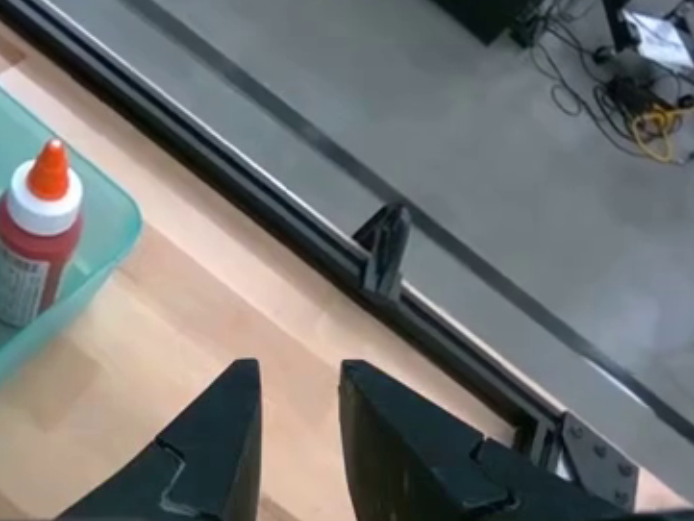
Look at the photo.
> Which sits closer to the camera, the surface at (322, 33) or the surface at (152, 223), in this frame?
the surface at (152, 223)
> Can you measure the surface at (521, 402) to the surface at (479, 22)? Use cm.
about 249 cm
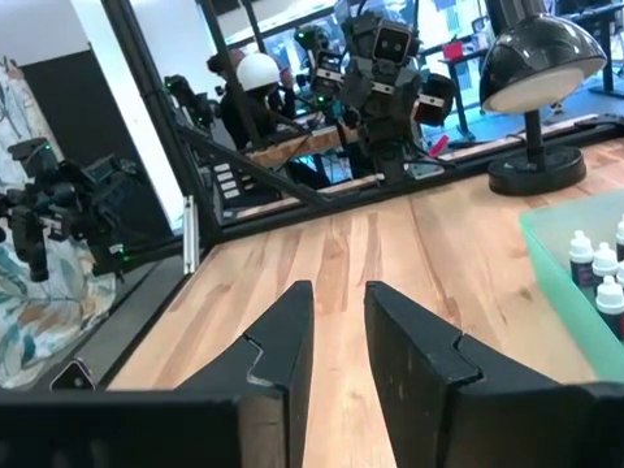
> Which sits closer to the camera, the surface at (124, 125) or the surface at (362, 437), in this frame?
the surface at (362, 437)
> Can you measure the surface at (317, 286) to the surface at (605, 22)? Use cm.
about 421 cm
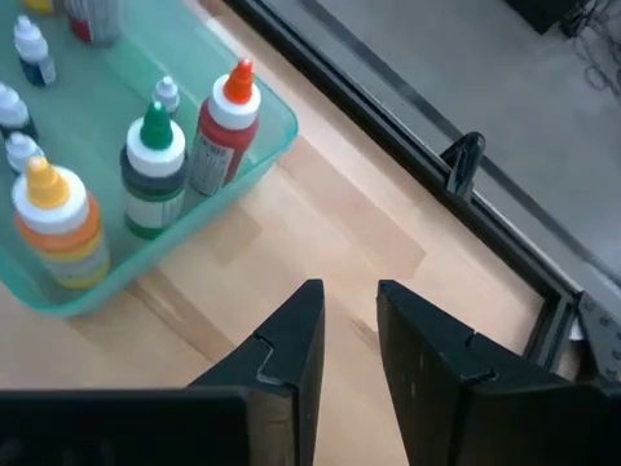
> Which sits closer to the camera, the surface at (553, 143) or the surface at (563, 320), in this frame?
the surface at (563, 320)
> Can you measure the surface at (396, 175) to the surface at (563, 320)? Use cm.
about 19 cm
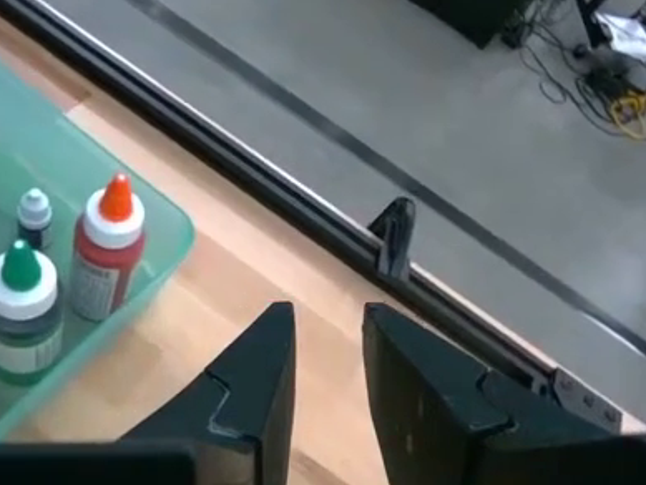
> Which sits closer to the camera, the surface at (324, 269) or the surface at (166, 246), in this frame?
the surface at (166, 246)
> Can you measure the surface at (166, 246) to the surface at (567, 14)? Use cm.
about 350 cm
